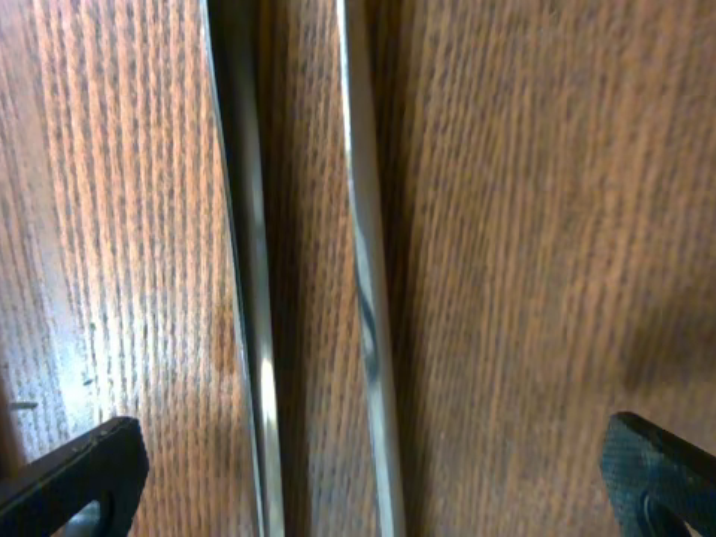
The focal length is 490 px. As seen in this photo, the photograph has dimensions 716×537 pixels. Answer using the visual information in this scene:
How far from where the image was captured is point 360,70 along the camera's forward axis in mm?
86

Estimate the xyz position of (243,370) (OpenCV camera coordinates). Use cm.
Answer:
(-2.6, 2.3, 11.0)

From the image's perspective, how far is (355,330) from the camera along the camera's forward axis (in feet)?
0.343

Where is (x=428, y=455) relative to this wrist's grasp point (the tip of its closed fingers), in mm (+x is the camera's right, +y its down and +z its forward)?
(14, 10, 18)

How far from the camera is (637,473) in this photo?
82 mm

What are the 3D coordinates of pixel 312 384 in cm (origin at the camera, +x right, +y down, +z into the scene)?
(-1.0, 2.6, 11.0)

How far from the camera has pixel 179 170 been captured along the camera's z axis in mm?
97

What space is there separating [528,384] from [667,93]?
0.063m

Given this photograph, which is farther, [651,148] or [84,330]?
[84,330]

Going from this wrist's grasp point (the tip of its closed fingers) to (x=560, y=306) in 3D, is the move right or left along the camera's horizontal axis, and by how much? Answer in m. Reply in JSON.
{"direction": "right", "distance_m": 0.039}

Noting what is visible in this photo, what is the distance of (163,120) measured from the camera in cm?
9.4

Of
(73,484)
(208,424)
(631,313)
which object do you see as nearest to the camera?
(73,484)

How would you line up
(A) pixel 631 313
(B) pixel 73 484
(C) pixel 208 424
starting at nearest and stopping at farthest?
(B) pixel 73 484, (A) pixel 631 313, (C) pixel 208 424

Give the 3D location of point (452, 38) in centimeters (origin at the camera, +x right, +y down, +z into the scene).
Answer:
(1.7, -4.0, 8.4)

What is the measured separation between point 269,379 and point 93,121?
6.4 cm

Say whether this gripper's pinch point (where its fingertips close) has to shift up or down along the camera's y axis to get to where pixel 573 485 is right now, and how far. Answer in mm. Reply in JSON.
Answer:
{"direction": "down", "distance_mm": 18}

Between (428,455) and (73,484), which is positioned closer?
(73,484)

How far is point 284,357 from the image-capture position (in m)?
0.108

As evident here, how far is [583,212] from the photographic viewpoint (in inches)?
3.59

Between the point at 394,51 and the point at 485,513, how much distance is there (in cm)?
10.7

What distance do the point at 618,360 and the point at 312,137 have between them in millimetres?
78

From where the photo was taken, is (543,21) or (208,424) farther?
(208,424)

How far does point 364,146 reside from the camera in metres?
0.090

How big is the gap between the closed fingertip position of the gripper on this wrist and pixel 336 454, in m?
0.024

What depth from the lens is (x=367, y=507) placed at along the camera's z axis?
120 millimetres

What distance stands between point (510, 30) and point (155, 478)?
0.130 meters

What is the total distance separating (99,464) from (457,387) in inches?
2.76
